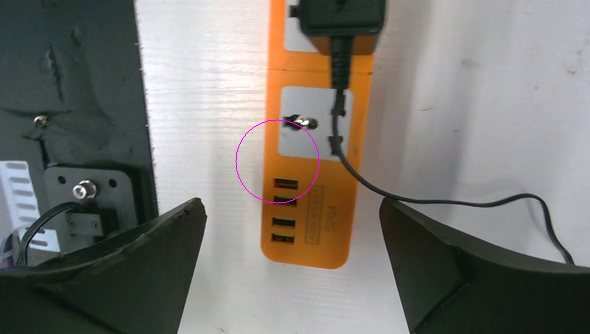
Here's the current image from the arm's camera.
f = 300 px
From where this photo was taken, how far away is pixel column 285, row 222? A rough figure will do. 16cm
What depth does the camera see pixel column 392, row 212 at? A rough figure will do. 13cm
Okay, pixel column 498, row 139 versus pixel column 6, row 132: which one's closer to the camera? pixel column 498, row 139
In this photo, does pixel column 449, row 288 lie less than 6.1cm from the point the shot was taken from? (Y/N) N
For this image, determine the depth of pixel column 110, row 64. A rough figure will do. 19cm
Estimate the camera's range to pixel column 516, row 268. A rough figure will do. 6cm
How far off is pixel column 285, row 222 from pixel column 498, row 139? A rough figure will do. 12cm
